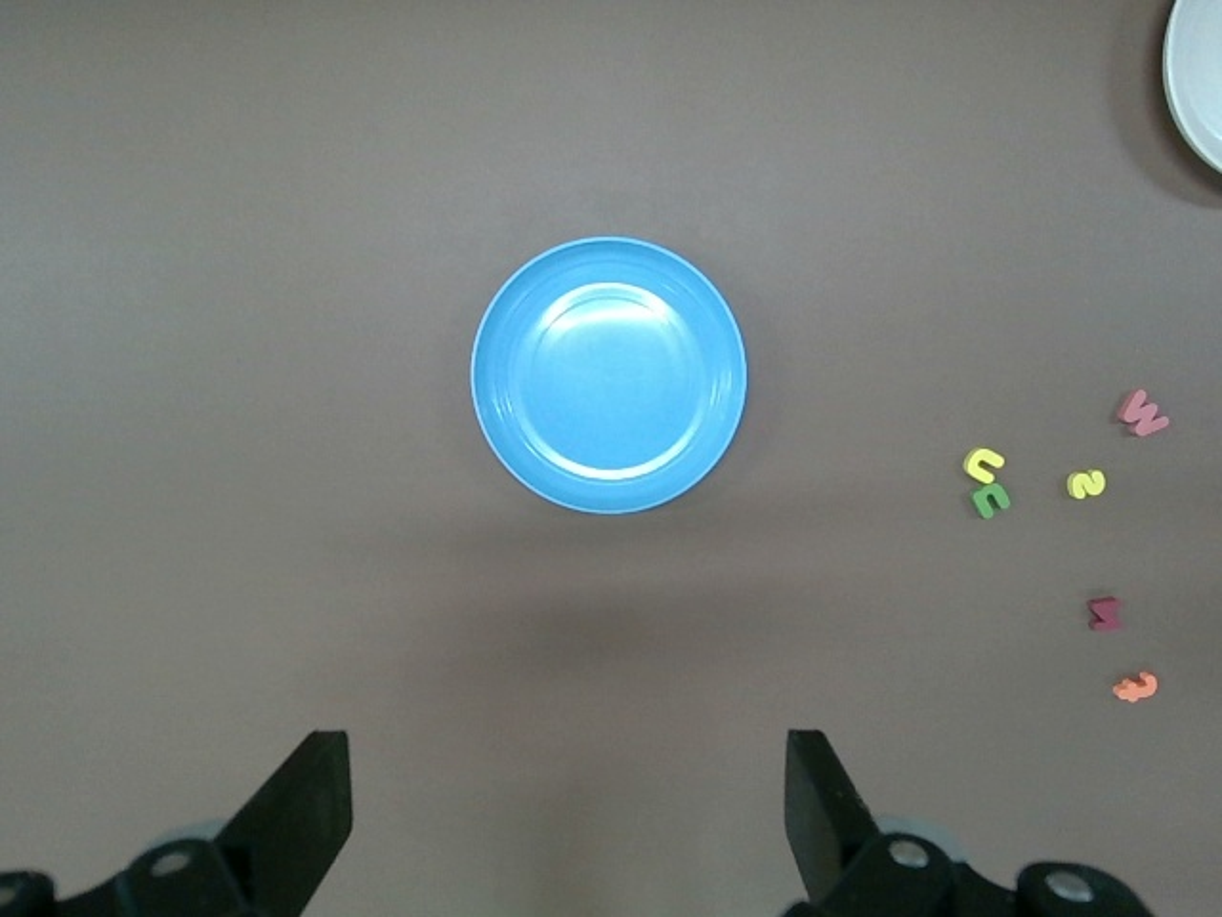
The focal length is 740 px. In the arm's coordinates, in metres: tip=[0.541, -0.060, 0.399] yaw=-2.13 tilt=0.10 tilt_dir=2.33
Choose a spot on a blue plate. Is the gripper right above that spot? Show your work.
Blue plate: at (608, 373)
Going straight down, the gripper lands at: (616, 453)
Error right in the picture ≈ -0.005 m
Error up in the picture ≈ 0.059 m
Picture right, in the arm's axes = (cos(yaw), sin(yaw)) = (cos(-2.13), sin(-2.13)) = (-0.531, -0.848)
Picture up, in the arm's axes = (-sin(yaw), cos(yaw)) = (0.848, -0.531)
Move = error right × picture right + error up × picture up = -0.005 × (-0.531, -0.848) + 0.059 × (0.848, -0.531) = (0.053, -0.027) m
Target = tip + move = (0.541, -0.060) + (0.053, -0.027) = (0.594, -0.087) m
Length of the move = √(0.053² + (-0.027)²) = 0.059 m
Lined up (within 0.02 m)? 0.059 ≥ 0.02, so no
